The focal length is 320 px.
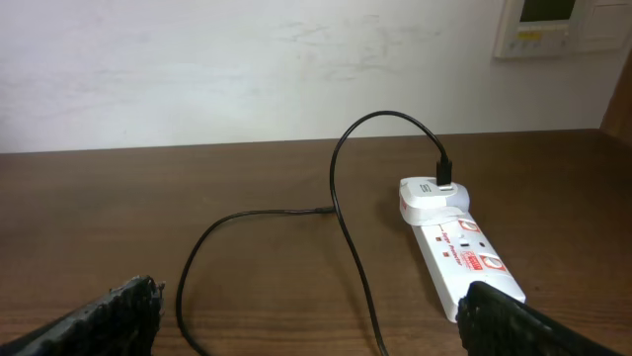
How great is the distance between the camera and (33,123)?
23.70 inches

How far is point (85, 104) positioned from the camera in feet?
1.924

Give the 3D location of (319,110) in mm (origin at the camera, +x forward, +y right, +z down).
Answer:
(598, 12, -124)

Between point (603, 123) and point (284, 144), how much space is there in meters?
0.606

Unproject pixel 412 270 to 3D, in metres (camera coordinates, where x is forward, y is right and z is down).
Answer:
(0.326, 0.101, 0.095)

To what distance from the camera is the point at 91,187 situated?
500 millimetres

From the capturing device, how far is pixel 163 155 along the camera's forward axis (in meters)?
0.591

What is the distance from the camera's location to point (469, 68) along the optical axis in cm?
56.1

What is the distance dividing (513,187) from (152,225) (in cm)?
49.4

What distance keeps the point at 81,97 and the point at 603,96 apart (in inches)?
37.67

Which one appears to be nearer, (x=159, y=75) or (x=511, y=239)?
(x=511, y=239)

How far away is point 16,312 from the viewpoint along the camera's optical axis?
30.0cm

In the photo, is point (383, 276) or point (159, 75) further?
point (159, 75)

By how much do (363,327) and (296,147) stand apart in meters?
0.379

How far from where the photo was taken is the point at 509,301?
0.251ft

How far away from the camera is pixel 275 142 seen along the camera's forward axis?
2.034 ft

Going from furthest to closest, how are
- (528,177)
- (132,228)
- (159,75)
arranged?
(159,75) > (528,177) > (132,228)

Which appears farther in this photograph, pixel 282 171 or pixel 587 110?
pixel 587 110

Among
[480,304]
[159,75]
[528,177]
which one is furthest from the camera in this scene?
[159,75]

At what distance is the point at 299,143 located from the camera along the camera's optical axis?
2.002 ft

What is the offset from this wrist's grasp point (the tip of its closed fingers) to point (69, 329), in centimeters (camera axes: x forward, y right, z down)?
(-3.2, -4.8, -0.5)

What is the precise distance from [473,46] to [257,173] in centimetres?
42.3

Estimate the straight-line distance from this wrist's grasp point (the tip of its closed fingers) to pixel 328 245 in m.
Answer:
0.273

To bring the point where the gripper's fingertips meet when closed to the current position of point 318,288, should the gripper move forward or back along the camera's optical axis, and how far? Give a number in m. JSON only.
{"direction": "forward", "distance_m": 0.217}

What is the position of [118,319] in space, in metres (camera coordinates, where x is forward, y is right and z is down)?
(0.076, -0.047, 0.034)

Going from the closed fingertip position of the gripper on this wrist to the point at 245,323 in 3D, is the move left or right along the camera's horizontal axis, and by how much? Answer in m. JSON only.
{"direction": "left", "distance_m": 0.059}

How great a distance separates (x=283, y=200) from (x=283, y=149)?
0.547ft
